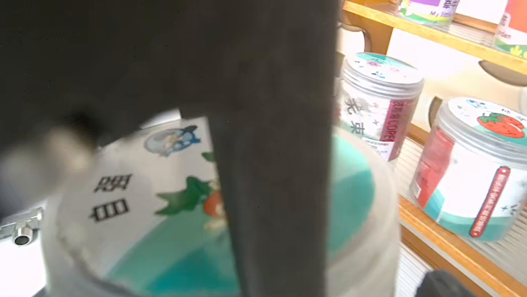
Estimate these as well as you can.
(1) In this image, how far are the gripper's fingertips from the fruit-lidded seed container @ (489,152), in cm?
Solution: 24.3
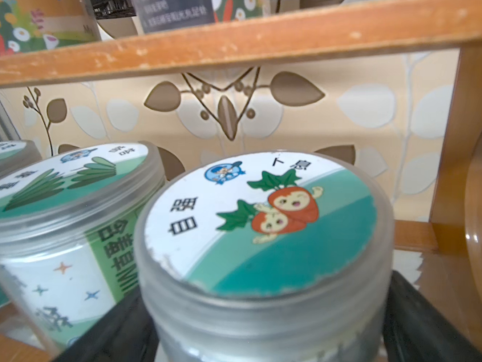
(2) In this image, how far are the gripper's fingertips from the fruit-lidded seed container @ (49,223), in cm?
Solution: 9.1
